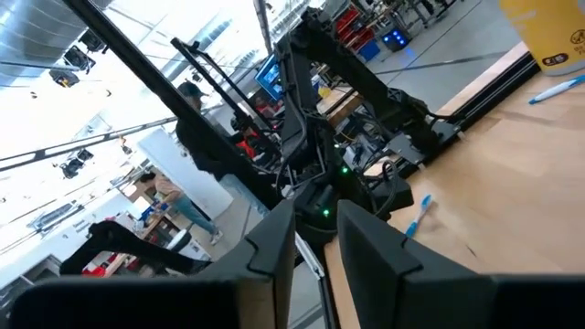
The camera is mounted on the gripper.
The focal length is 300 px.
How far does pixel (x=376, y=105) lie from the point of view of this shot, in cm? ~63.3 cm.
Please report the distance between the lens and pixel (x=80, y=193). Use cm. ~482.3 cm.
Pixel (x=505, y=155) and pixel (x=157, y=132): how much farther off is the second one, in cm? ~464.2 cm.
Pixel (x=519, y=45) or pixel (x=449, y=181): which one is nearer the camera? Pixel (x=449, y=181).
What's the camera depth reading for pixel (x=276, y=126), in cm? ~283.9 cm.
